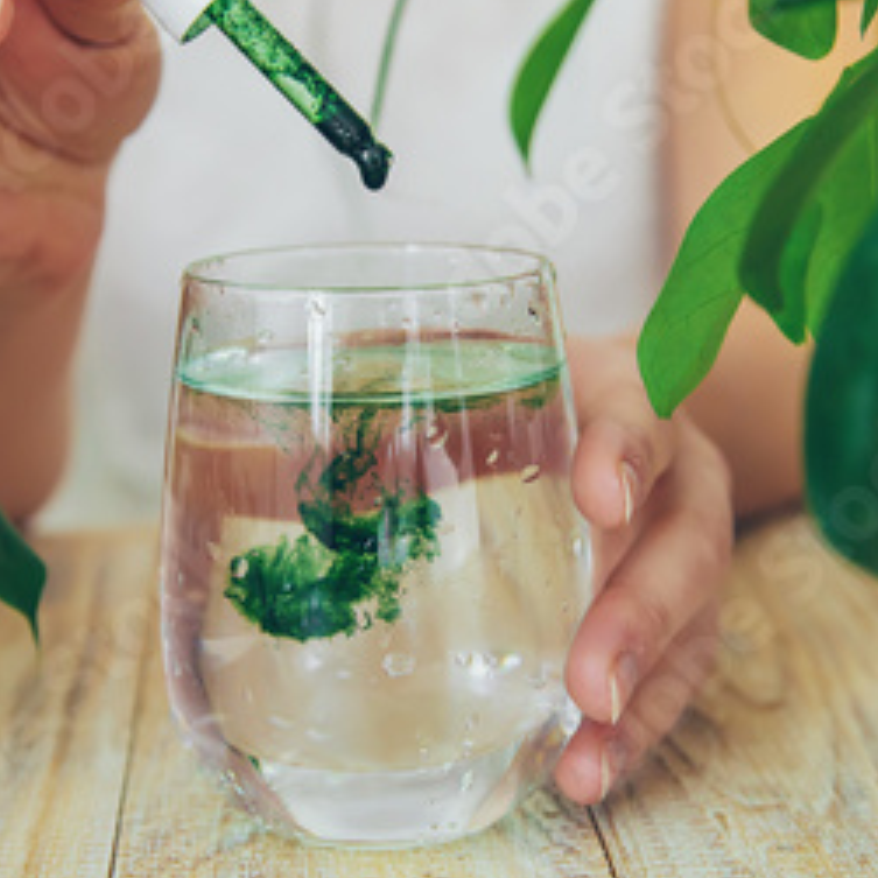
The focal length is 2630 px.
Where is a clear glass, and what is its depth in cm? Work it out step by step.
Position in the image: (372, 533)
Edge pixels: (372, 246), (379, 841)
Size in the image = sqrt((379 - 372)^2 + (841 - 246)^2) = 595 px
Real size ≈ 10.5 cm
Distance from the camera = focal length * real size / size in the image = 2630 * 10.5 / 595 = 46.4 cm
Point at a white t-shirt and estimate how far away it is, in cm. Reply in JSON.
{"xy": [435, 78], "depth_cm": 96.0}
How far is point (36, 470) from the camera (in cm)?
76.6
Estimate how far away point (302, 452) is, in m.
0.461
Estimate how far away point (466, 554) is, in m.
0.463
